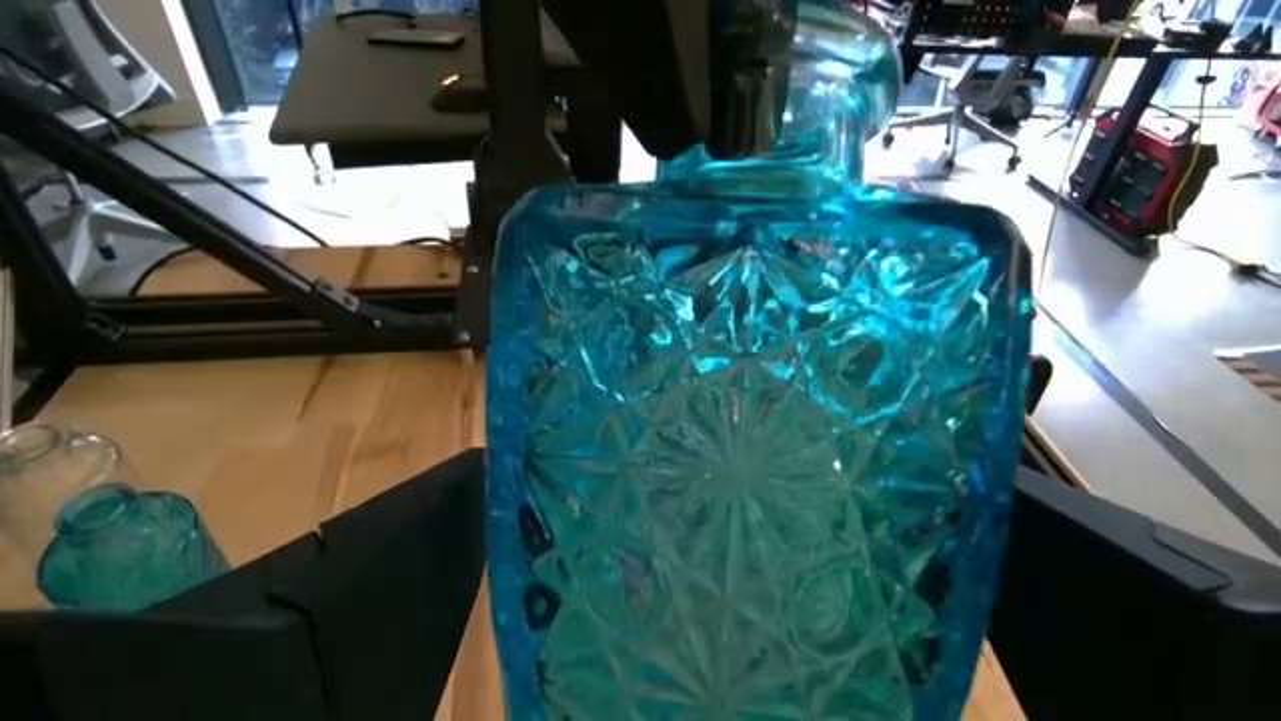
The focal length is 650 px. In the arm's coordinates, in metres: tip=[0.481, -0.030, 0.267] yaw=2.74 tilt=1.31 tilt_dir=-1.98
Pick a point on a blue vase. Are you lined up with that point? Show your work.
Blue vase: at (763, 313)
Going straight down, the gripper lands at: (718, 473)
Offset right in the image ~ 0.000 m
Offset up in the image ~ -0.013 m (measured parallel to the ground, though from here the point appears above the landing spot)
Image right, in the arm's axes = (cos(yaw), sin(yaw)) = (cos(2.74), sin(2.74)) = (-0.920, 0.391)
Image up, in the arm's axes = (-sin(yaw), cos(yaw)) = (-0.391, -0.920)
Move = offset right * image right + offset up * image up = 0.000 * (-0.920, 0.391) + (-0.013) * (-0.391, -0.920) = (0.005, 0.012) m
New position = tip + move = (0.481, -0.030) + (0.005, 0.012) = (0.486, -0.018) m
Length of the move = sqrt(0.005**2 + 0.012**2) = 0.013 m
Lined up (within 0.02 m)? 0.013 < 0.02, so yes
